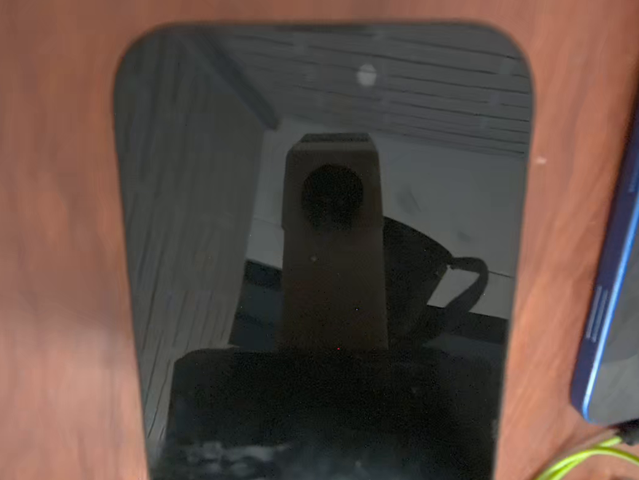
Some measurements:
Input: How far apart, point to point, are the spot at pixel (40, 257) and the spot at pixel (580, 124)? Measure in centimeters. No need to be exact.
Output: 14
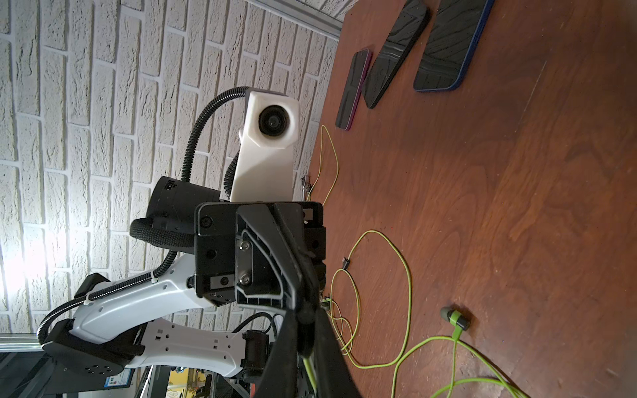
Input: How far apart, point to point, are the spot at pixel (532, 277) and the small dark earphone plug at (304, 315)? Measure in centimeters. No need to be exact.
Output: 18
